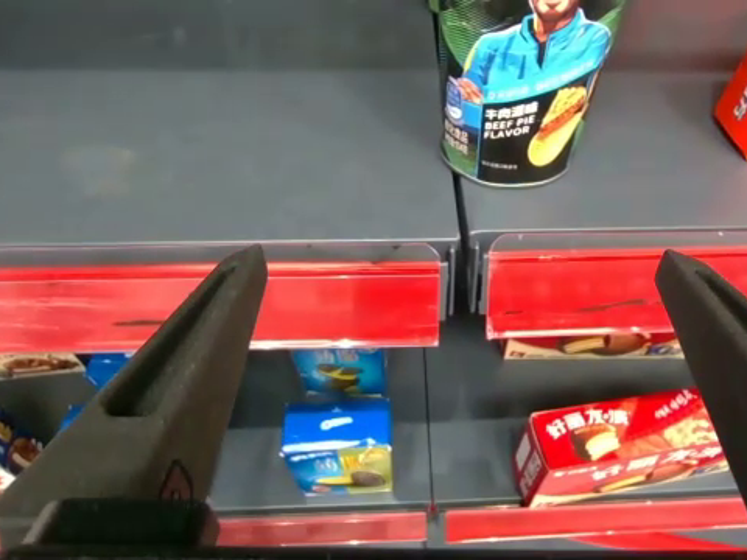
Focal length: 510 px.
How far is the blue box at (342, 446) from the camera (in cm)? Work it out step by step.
True size ≈ 9.1 cm
Edges: (282, 449), (389, 445)
Apparent size = √((389 - 282)² + (449 - 445)²) = 107 px
Depth = focal length · true size / apparent size = 510 · 9.1 / 107 = 43.4 cm
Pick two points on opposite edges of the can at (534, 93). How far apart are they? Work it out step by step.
True size ≈ 6.0 cm
Edges: (444, 93), (592, 93)
Apparent size = 592 - 444 = 148 px
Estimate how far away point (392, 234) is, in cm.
21.5
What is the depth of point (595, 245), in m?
0.212
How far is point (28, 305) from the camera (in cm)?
20.8
